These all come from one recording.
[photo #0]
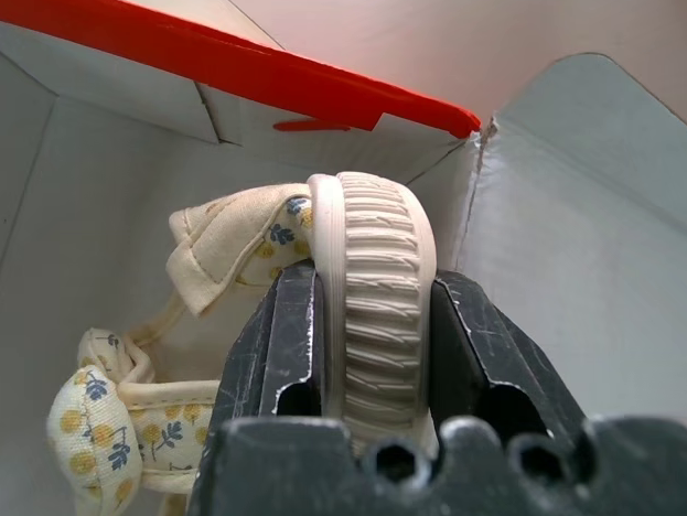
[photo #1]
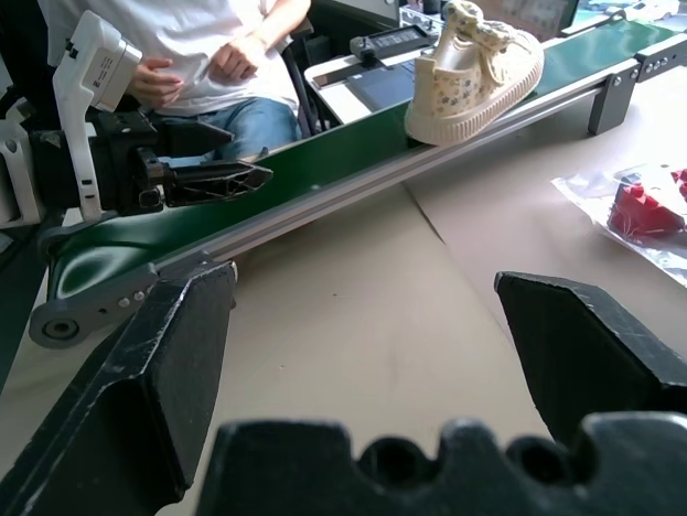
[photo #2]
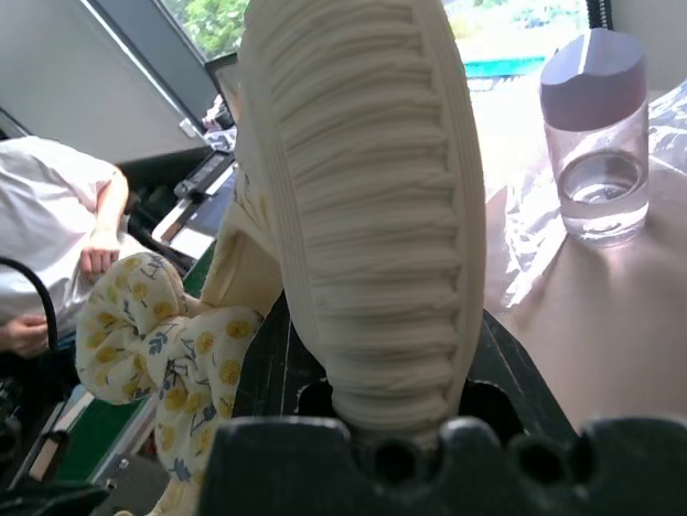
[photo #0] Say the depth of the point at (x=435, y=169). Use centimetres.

Around 12.7 cm.

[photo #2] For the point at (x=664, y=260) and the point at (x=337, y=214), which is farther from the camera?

The point at (x=664, y=260), I'd say.

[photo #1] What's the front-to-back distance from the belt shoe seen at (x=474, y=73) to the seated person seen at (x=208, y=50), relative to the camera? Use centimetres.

Around 51.4 cm, I think.

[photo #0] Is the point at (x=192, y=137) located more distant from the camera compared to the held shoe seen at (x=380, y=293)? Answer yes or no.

yes

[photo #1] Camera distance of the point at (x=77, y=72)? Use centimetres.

It's roughly 24.5 cm from the lens.

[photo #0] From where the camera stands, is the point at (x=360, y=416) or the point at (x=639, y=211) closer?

It looks like the point at (x=360, y=416) is nearer.

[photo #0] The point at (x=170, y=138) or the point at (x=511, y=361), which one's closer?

Closer: the point at (x=511, y=361)

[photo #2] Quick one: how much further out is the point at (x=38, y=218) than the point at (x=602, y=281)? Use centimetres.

I'd say 66.4 cm.

